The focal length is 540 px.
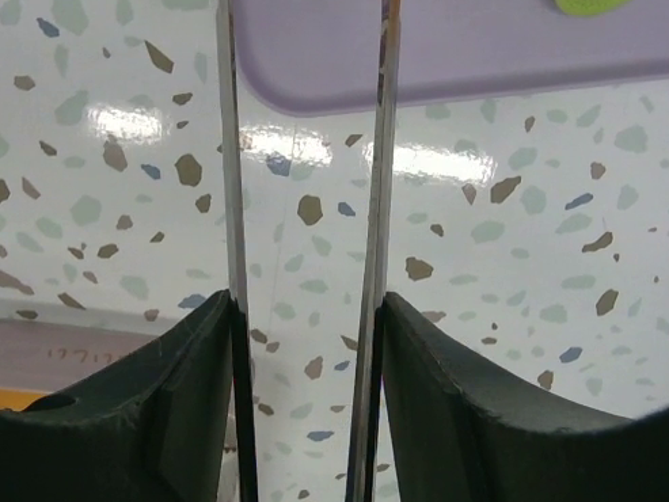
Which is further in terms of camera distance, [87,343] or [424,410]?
[87,343]

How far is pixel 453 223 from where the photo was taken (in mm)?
317

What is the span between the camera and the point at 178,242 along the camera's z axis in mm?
313

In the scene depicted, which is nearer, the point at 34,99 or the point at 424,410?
the point at 424,410

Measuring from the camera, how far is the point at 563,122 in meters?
0.29

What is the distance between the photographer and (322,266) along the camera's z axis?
0.33 meters

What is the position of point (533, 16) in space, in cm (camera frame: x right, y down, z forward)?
(9.6, -11.3, 25.8)

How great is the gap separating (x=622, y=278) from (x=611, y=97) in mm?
121

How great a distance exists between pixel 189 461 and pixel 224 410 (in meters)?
0.04

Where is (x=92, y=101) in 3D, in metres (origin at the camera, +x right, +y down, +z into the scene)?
(-0.125, -0.078, 0.268)

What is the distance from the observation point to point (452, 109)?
0.28 metres

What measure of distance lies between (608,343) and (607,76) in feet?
0.61

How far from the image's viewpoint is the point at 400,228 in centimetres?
31.6

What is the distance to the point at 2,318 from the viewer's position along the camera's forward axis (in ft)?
1.09

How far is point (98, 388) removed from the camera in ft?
0.26

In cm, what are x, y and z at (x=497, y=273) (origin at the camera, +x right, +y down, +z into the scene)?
(10.1, 1.4, 33.6)

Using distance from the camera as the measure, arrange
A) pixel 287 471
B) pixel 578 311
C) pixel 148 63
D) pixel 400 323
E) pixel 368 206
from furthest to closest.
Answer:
pixel 287 471 → pixel 578 311 → pixel 368 206 → pixel 148 63 → pixel 400 323

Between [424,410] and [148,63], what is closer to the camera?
[424,410]

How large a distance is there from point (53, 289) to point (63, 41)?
0.497ft

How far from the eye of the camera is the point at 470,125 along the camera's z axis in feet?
0.94

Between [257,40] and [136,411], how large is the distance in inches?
8.94

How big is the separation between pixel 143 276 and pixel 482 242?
0.680 ft

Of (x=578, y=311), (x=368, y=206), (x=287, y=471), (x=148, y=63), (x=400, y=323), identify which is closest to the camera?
(x=400, y=323)
